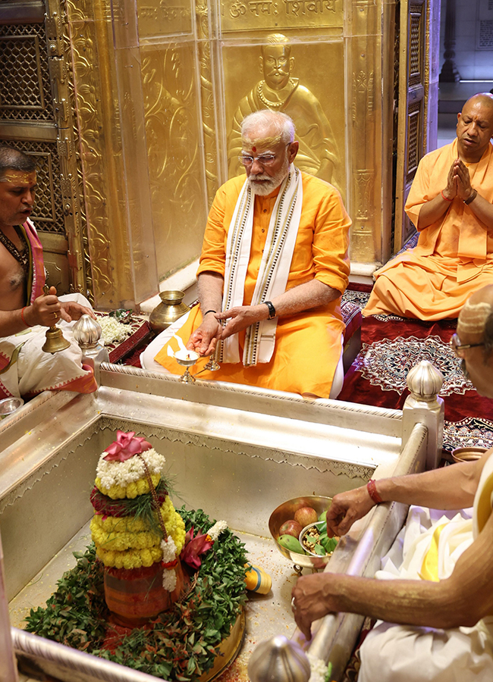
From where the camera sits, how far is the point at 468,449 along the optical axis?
288 cm

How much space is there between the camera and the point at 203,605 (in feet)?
7.15

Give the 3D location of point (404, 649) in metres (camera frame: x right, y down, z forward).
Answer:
(0.38, 0.74, 1.72)

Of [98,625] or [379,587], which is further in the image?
[98,625]

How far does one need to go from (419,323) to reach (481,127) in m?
1.34

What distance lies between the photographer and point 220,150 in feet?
20.9

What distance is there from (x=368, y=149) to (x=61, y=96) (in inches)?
96.4

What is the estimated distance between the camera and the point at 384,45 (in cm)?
553

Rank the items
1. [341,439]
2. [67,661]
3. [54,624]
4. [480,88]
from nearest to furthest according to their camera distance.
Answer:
[67,661] → [54,624] → [341,439] → [480,88]

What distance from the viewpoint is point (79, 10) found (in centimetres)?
484

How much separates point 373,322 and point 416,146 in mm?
2295

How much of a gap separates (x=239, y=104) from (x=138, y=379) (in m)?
3.78

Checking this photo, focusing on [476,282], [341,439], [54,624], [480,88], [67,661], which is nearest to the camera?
[67,661]

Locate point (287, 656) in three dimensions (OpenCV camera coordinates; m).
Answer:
(0.08, 0.65, 1.47)

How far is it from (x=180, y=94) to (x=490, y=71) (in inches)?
476

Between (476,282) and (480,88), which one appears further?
(480,88)

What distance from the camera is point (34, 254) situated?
358 centimetres

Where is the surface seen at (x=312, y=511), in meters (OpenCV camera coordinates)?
(0.24, 0.61, 2.55)

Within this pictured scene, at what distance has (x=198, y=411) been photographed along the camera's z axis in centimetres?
298

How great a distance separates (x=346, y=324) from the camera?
163 inches

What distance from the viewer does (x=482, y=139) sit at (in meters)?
4.74

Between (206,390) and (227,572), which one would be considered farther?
(206,390)

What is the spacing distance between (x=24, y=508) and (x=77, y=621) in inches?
22.0
